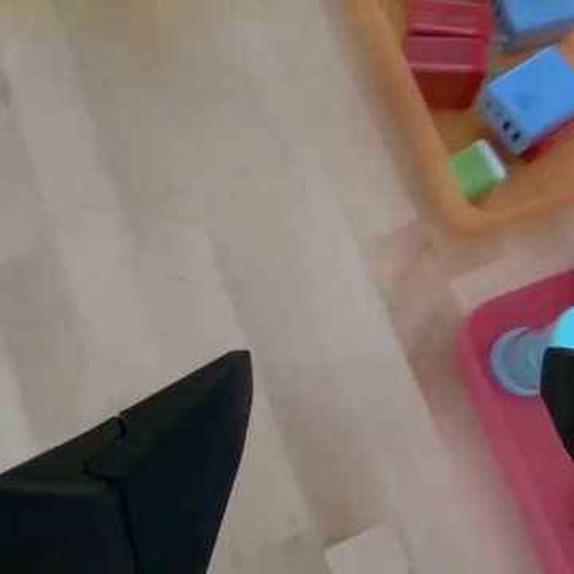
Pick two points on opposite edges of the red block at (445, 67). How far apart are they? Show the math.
Physical size: about 4.6 cm
Edge pixels: (445, 37), (445, 107)
Apparent size = 107 - 37 = 70 px
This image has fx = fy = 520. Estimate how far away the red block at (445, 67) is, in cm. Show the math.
Distance from the camera = focal length * physical size / apparent size = 520 * 4.6 / 70 = 34.2 cm
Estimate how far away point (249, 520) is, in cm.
31.1
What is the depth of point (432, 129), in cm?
30.8
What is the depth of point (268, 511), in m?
0.313
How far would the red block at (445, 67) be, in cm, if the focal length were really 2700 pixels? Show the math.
Distance from the camera = focal length * physical size / apparent size = 2700 * 4.6 / 70 = 177.4 cm
